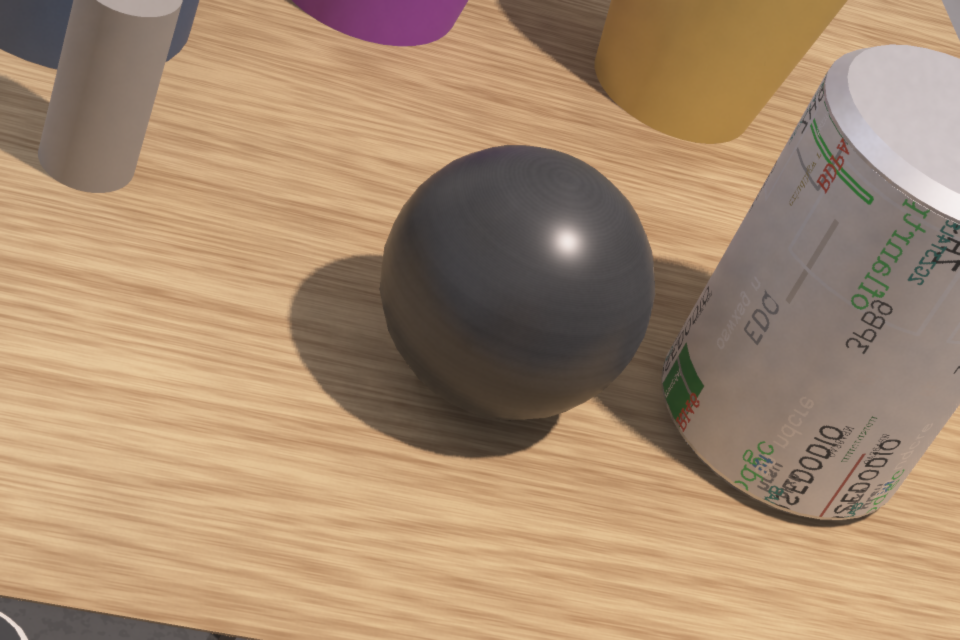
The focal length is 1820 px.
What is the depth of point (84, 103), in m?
0.471
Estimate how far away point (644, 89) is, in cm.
60.2
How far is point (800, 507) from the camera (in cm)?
48.4
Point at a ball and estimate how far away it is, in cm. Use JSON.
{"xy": [517, 282], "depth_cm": 43.1}
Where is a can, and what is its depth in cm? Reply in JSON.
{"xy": [836, 298], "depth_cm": 44.5}
